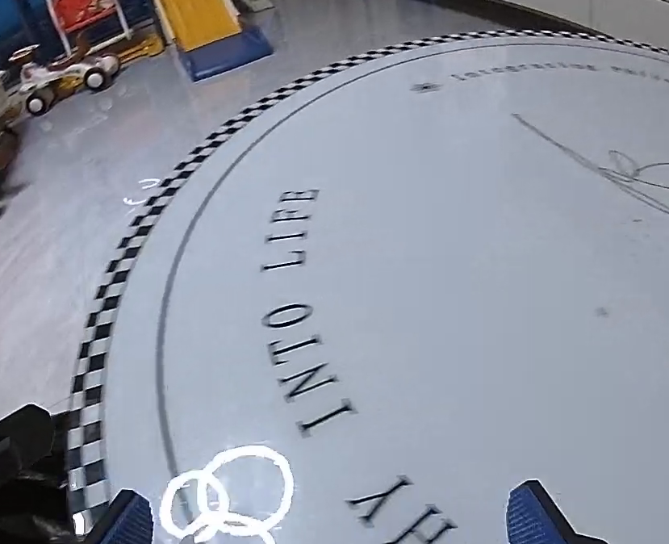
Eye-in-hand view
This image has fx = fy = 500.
- the point at 597,43 z-depth: 50.6 cm.
- depth reading for the toy slide at 199,2: 221.7 cm.
- nearer the camera, the point at 174,332 or the bin at 31,514: The point at 174,332.
- distance to the point at 640,6 minus distance to the point at 462,370: 89.0 cm.
